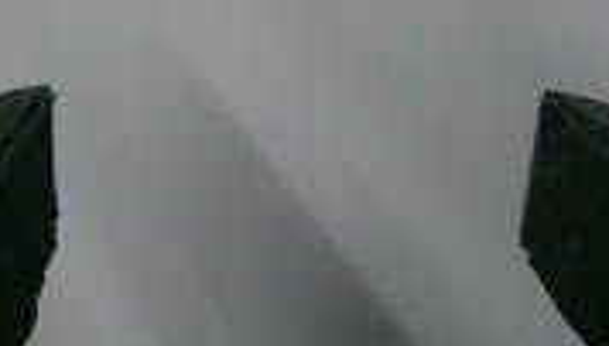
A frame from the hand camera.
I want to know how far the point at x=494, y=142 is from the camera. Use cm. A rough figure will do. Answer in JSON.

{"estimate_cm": 15}

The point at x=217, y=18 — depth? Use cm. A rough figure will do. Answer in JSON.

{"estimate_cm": 16}

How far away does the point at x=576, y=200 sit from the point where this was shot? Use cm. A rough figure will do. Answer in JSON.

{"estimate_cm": 9}

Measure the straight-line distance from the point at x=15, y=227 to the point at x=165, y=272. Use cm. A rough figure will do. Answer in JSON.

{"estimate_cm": 7}

